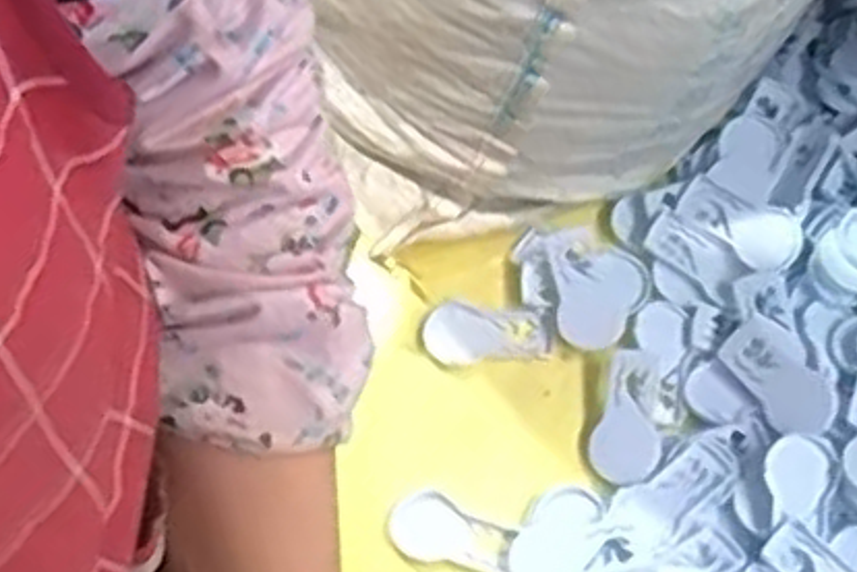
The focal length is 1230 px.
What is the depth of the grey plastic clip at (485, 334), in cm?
62.2
